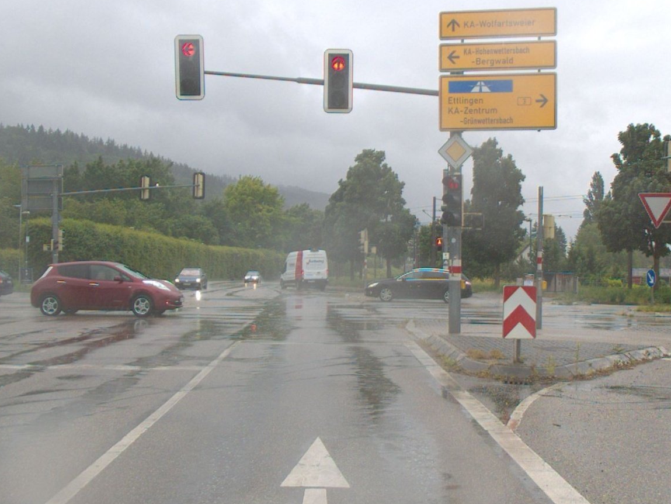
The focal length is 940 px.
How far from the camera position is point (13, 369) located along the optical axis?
13779 millimetres

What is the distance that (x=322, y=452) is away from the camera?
7.64m

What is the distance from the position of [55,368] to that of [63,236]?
40070mm

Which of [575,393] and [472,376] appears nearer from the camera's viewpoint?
[575,393]

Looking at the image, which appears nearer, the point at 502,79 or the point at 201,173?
the point at 502,79

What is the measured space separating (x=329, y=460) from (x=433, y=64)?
15022 millimetres

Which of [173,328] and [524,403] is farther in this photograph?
[173,328]

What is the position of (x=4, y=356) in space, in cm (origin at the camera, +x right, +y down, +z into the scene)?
(-527, 158, 1509)

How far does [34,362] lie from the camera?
14365 millimetres

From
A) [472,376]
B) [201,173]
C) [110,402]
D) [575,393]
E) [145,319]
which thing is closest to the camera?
[110,402]

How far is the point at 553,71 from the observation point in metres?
20.9

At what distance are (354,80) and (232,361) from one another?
850 cm

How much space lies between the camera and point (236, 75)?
70.5 feet

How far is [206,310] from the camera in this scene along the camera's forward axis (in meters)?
30.6

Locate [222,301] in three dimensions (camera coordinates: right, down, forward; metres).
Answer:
(-4.58, 1.93, 38.14)

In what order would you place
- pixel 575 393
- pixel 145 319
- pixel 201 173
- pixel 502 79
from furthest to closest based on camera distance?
1. pixel 201 173
2. pixel 145 319
3. pixel 502 79
4. pixel 575 393

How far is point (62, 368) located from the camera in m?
13.5

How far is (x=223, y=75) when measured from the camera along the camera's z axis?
2151 cm

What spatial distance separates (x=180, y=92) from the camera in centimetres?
2118

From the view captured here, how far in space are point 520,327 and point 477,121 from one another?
814 centimetres

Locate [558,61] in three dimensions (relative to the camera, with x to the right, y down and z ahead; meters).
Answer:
(4.95, -4.02, 20.88)

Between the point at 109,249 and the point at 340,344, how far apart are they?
166ft

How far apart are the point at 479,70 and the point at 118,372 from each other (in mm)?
11644
